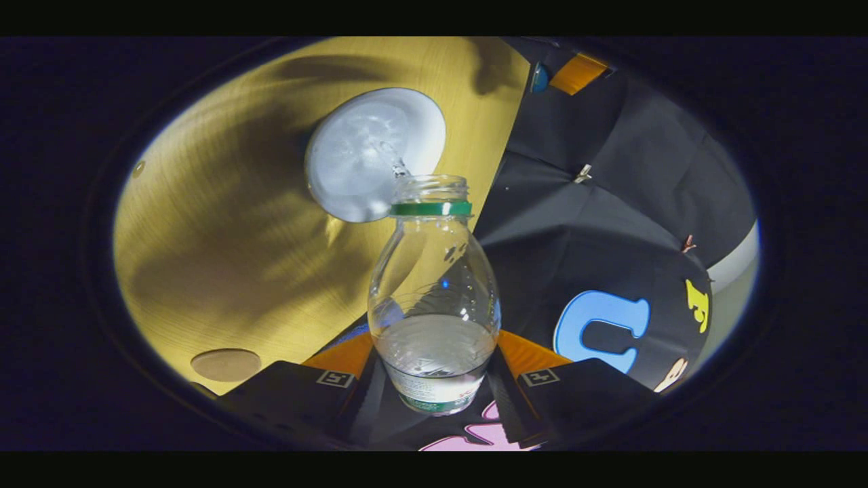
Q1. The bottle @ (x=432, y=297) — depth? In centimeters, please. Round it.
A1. Roughly 9 centimeters

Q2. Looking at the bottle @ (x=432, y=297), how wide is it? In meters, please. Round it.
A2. Roughly 0.06 meters

